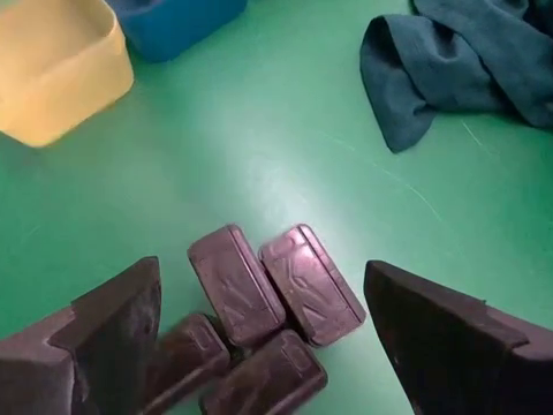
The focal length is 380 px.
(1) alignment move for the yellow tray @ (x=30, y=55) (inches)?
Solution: left 7.8; up 2.7
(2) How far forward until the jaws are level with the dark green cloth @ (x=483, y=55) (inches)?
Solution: 7.6
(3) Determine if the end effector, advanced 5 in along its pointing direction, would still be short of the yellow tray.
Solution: yes
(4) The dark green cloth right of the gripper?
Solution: yes
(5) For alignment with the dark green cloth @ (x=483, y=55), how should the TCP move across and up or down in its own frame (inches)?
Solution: right 6.8; up 2.6
